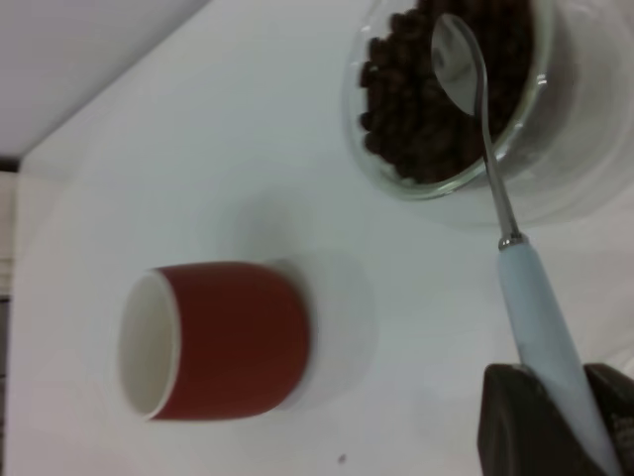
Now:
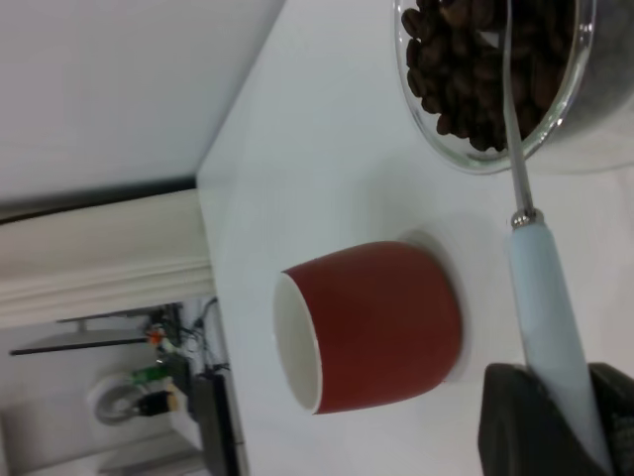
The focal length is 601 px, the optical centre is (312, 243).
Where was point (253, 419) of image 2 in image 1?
[22, 437]
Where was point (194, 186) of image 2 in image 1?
[16, 170]
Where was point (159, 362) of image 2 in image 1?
out of view
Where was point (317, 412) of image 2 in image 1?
[153, 417]
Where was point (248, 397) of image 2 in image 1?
[22, 411]
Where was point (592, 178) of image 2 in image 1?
[460, 242]
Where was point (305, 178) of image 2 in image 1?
[167, 189]
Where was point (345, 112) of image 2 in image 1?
[231, 136]
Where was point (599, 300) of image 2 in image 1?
[444, 346]
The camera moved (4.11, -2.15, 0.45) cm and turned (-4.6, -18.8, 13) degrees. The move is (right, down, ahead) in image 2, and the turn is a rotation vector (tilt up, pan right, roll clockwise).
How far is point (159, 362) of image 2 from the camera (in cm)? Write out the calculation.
In image 1: out of view, so can't triangulate
Depth by eye ≈ 240.9 cm
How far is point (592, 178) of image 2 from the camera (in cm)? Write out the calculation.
In image 1: (460, 242)
Lens distortion: small
Without the rotation = (460, 242) rotated by (4.6, 18.8, -13) degrees = (686, 126)
Disparity in x = 686 − 592 = 94 px
Pixels from centre = 686 − 312 = 374 px
Depth = (focal length × move right − pixels from centre × move ahead) / disparity = (601 × 4.11 − 374 × 0.45) / 94 = (2470.11 − 168.3) / 94 = 2301.81 / 94 = 24.5 cm
